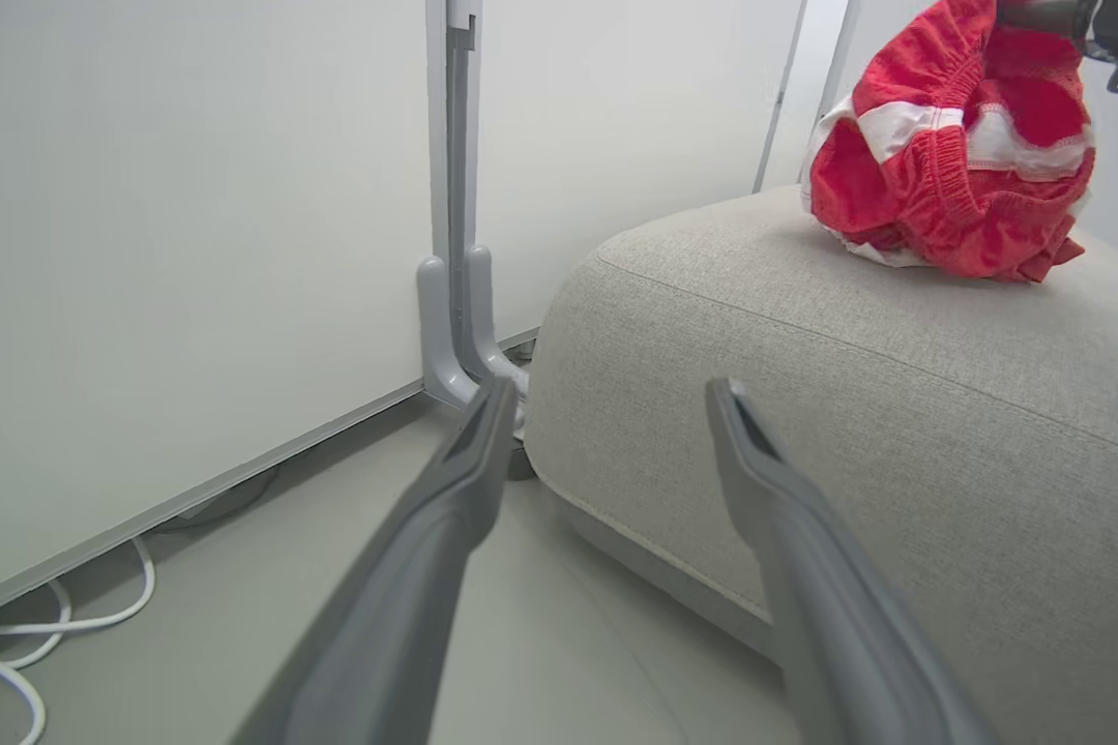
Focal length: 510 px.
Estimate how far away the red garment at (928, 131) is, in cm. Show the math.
Physical size ≈ 17.5 cm
Edge pixels: (824, 118), (1094, 152)
Apparent size = sqrt((1094 - 824)^2 + (152 - 118)^2) = 272 px
Depth = focal length * physical size / apparent size = 510 * 17.5 / 272 = 32.8 cm
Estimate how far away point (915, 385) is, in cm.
29.1
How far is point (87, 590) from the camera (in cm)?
42.7
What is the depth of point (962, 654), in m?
0.30
